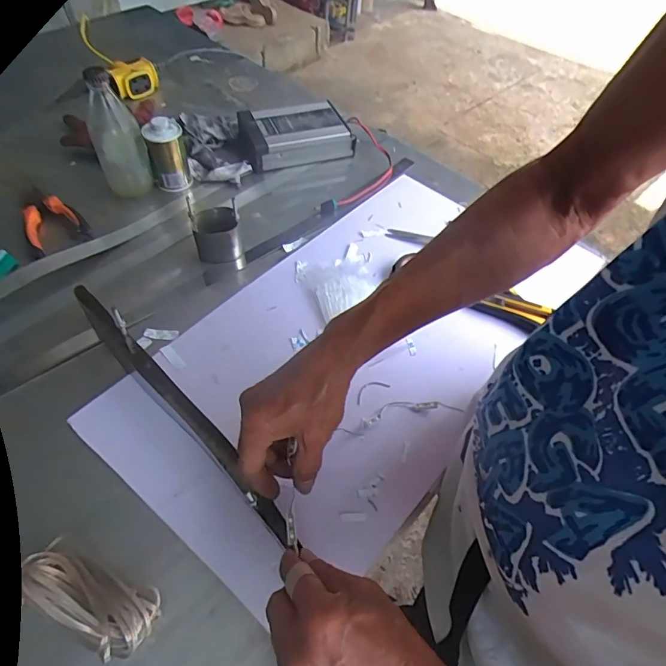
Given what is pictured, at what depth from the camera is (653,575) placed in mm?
211

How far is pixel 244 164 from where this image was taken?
73.3 cm

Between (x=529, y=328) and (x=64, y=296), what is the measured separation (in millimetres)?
578

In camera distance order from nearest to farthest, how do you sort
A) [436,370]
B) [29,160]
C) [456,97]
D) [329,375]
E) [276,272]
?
1. [329,375]
2. [436,370]
3. [276,272]
4. [29,160]
5. [456,97]

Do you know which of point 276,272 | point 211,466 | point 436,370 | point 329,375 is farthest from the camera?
point 276,272

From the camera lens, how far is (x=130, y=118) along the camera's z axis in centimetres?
64.2

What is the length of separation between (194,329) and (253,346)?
0.08 metres

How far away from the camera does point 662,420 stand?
8.17 inches

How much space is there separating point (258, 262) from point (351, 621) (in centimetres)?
47.0

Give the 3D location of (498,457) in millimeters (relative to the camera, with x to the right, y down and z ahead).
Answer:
(110, 83, 298)

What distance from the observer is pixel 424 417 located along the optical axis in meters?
0.49

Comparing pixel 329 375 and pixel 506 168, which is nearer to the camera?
pixel 329 375

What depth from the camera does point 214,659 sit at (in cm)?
36.2

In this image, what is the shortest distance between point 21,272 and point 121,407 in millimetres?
268

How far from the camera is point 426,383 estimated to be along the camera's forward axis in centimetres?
53.1

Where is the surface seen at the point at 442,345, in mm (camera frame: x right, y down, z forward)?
(133, 15, 547)

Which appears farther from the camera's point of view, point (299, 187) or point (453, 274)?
point (299, 187)

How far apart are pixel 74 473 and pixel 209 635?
0.646ft

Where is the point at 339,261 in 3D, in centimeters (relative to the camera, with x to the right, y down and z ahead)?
(0.9, -9.8, 61.5)

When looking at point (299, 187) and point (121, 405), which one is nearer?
point (121, 405)

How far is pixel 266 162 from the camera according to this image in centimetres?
75.0

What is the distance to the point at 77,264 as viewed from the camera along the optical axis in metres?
0.60

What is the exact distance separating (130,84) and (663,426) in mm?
1052
